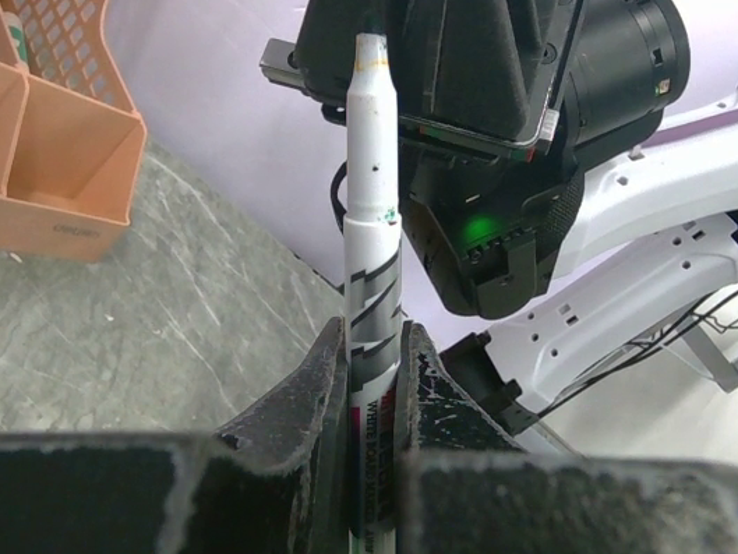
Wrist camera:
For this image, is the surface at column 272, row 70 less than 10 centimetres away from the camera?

nope

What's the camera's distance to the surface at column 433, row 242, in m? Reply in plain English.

The estimated depth of the surface at column 433, row 242 from the camera is 0.284 metres.

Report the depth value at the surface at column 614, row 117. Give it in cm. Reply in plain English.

From the viewpoint of this photo, the surface at column 614, row 117 is 24.2 centimetres away.

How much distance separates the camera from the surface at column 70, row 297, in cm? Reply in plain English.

Measured from the camera, the surface at column 70, row 297 is 40.4 centimetres away.

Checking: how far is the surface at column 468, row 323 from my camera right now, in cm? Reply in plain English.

From the viewpoint of this photo, the surface at column 468, row 323 is 79.6 centimetres away.

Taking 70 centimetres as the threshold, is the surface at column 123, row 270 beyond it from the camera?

nope

